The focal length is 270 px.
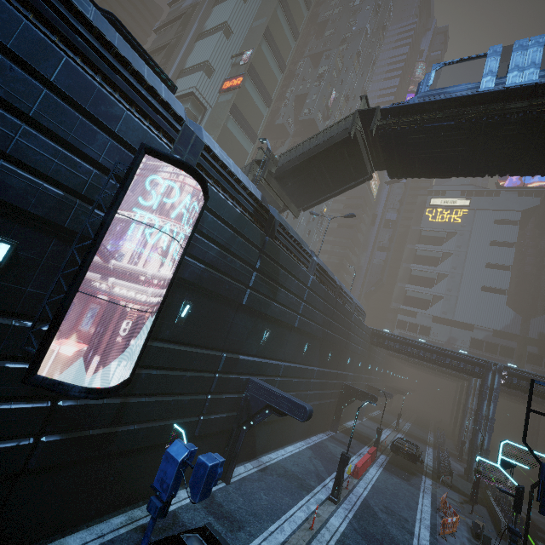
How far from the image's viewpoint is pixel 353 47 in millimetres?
50375

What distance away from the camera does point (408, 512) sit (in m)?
16.8

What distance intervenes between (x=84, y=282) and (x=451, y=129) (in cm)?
1748

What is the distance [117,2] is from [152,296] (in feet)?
334

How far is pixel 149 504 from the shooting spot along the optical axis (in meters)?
4.53

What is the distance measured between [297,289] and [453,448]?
4350 centimetres

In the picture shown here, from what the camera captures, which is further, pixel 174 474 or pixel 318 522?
pixel 318 522

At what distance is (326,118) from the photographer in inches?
1870

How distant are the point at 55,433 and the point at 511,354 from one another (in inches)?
3078

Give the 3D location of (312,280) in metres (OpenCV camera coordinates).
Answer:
(2.70, 0.55, 18.59)

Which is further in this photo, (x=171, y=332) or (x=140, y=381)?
(x=171, y=332)

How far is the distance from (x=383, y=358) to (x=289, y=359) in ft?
114

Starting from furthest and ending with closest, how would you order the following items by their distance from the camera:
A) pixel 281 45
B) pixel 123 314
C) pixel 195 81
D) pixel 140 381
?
pixel 281 45 > pixel 195 81 > pixel 140 381 > pixel 123 314

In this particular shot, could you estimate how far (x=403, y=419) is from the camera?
171 feet

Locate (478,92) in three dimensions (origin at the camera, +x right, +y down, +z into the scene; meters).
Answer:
(9.62, -8.43, 12.75)

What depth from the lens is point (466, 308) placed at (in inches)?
2574

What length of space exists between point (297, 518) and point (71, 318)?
13150mm

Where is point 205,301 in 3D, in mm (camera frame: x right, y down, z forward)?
(-2754, 1210, 11227)

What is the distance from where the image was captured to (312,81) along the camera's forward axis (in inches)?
1892

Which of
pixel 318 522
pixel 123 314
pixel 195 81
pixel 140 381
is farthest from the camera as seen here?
pixel 195 81

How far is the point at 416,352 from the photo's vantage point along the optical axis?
32.7 meters

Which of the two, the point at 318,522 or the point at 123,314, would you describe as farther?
the point at 318,522

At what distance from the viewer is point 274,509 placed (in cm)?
1262
